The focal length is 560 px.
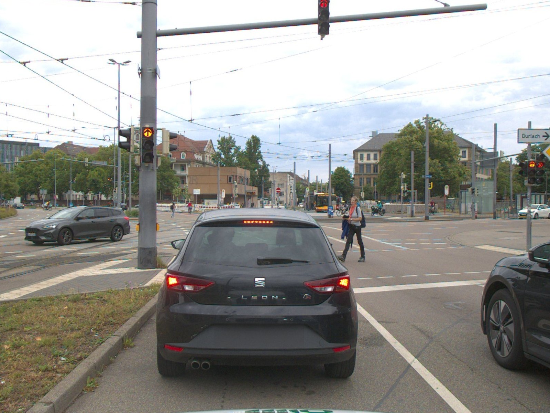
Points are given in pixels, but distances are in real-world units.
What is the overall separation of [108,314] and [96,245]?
15.6 metres

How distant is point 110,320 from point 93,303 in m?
1.34

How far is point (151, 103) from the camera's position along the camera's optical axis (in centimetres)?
1288

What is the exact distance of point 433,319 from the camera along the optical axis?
761 centimetres

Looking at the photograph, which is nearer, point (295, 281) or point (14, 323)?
point (295, 281)

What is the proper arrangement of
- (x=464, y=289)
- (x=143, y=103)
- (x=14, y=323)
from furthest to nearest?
(x=143, y=103), (x=464, y=289), (x=14, y=323)

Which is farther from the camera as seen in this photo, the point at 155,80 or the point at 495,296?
the point at 155,80

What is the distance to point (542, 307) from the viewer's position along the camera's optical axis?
4.81 metres

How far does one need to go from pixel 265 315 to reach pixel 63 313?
4040 mm

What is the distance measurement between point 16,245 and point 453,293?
17.6m

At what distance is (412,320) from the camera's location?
24.5 ft

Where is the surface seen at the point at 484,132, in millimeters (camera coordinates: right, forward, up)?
(12696, 33992, 4283)

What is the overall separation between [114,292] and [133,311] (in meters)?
1.84

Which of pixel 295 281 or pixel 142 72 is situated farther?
pixel 142 72

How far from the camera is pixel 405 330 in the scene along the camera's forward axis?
697 cm

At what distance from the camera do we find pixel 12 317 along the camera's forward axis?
6.86 m

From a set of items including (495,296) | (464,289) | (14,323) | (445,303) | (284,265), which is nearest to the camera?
(284,265)

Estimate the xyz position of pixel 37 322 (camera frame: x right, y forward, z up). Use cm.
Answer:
(-282, 652, -131)

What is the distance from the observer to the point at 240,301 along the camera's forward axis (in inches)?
169

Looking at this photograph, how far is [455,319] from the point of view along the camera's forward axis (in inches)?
299

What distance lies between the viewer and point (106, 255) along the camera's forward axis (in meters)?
17.3

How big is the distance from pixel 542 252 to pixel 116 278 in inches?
337

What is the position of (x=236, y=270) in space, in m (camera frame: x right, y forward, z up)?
(-0.30, 4.32, -0.47)
